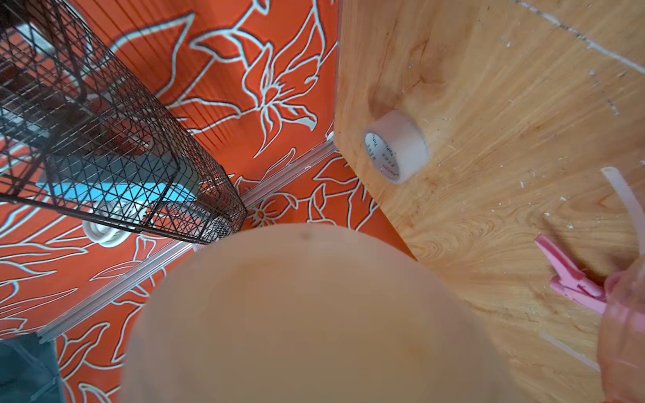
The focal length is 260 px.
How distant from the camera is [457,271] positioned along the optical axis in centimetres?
50.5

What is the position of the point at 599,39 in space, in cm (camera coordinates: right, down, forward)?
(15.9, -8.8, 16.1)

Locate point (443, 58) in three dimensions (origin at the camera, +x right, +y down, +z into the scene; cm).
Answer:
(11.7, -13.1, 26.0)

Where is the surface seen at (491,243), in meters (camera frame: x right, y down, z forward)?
(0.217, 0.049, 0.366)

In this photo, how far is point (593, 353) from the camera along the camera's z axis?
0.32 metres

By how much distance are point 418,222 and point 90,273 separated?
734 millimetres

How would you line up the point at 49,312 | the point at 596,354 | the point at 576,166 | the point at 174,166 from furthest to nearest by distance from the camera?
the point at 49,312, the point at 596,354, the point at 174,166, the point at 576,166

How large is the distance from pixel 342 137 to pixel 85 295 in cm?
76.8

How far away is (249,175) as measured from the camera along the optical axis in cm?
65.9

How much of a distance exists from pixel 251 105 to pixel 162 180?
25.5 cm

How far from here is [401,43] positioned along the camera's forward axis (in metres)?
0.29

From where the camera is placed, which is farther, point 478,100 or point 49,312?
point 49,312

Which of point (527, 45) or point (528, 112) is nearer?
point (527, 45)

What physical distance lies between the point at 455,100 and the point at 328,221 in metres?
0.51

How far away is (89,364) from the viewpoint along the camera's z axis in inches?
26.10

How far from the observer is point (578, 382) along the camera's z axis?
1.240ft

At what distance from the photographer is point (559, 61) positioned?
0.18 meters

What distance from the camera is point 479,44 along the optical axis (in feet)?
0.73

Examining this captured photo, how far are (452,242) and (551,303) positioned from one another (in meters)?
0.14

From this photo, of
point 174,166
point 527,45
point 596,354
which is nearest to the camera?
point 527,45

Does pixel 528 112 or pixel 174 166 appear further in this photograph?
pixel 174 166

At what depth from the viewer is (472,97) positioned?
258mm

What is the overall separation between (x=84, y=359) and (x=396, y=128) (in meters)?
0.93
